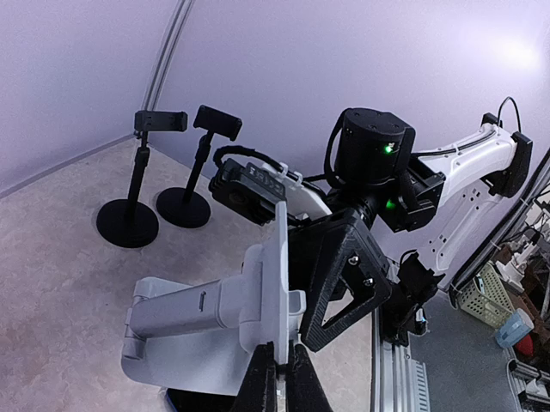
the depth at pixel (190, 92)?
73.9 cm.
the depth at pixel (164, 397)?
28.8 cm.
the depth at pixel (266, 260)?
10.9 cm.
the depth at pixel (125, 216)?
47.5 cm.
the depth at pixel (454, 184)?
33.1 cm.
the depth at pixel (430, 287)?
51.8 cm.
